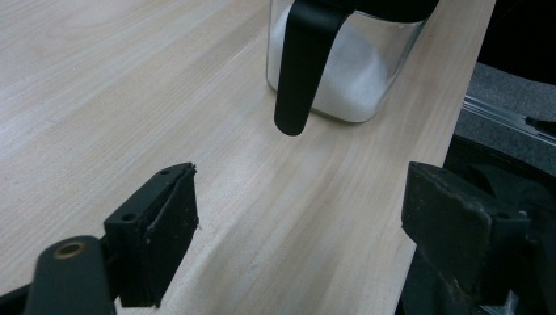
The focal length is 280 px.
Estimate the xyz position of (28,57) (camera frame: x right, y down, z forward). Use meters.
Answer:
(-0.155, -0.062, 0.175)

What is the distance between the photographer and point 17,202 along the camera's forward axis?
0.126 m

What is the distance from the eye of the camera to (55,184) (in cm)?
13.3

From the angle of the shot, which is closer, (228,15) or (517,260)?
(517,260)

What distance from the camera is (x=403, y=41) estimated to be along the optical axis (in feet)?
0.410

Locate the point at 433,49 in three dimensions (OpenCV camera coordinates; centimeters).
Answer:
(12.3, -8.5, 22.1)

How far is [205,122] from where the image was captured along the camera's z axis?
16.2cm

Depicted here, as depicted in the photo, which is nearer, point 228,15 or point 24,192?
point 24,192

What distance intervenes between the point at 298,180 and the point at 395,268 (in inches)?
2.37

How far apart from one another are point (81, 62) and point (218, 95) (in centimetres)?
9.0

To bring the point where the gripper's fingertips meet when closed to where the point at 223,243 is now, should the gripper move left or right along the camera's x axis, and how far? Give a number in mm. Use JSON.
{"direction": "left", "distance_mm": 34}

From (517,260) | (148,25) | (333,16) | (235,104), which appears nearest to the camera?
(517,260)

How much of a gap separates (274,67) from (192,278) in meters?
0.118

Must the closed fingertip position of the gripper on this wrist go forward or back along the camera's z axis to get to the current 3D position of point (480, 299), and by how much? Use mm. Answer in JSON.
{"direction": "back", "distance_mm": 47}

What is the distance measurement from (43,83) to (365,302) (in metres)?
0.207

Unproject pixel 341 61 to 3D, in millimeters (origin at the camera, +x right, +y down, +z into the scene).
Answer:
(31, -46, 136)

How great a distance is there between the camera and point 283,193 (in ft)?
0.466

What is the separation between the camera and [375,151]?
0.162 m

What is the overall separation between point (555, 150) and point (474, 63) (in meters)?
0.922

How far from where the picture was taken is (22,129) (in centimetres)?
14.6

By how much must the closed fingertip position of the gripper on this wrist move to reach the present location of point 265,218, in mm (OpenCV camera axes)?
(-16, 22, 22)

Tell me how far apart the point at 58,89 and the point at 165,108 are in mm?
63

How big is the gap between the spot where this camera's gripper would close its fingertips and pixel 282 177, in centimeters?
3.6

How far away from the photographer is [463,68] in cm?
21.0

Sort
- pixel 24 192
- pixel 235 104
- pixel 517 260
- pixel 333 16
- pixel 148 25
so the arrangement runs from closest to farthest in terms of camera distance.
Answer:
1. pixel 517 260
2. pixel 333 16
3. pixel 24 192
4. pixel 235 104
5. pixel 148 25

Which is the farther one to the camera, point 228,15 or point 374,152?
point 228,15

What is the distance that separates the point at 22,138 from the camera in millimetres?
144
